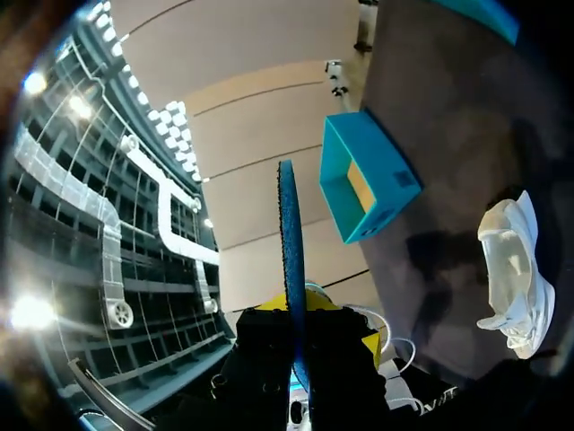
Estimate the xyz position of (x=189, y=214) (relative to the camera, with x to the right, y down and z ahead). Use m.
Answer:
(-4.065, -0.253, 6.161)

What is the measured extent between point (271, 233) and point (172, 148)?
5.64m

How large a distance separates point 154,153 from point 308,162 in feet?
19.71

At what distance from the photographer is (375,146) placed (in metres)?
0.43

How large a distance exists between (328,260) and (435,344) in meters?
1.32

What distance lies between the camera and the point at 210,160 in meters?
1.84

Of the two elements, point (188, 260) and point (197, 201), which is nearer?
point (188, 260)

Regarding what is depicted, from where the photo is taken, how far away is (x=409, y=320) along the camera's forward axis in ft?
1.87

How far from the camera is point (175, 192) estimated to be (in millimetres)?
5171

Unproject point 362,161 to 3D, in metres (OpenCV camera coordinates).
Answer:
(0.148, -0.140, 0.411)

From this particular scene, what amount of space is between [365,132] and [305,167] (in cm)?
159.1

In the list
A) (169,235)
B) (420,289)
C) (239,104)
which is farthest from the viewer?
(169,235)

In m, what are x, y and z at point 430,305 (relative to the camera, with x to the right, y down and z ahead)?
(0.397, 0.256, 0.428)

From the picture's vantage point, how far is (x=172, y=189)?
16.524 feet

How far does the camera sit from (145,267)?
4.05m

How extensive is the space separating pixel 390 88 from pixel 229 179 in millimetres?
1868

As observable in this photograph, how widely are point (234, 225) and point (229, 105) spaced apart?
4.507ft

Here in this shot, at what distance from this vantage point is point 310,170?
2.01 metres

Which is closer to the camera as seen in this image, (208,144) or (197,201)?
(208,144)

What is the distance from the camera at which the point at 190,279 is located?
570.1 cm

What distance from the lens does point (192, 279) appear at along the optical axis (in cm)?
571.5

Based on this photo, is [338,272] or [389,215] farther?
[338,272]

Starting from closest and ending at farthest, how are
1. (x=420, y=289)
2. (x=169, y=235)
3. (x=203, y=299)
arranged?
1. (x=420, y=289)
2. (x=169, y=235)
3. (x=203, y=299)
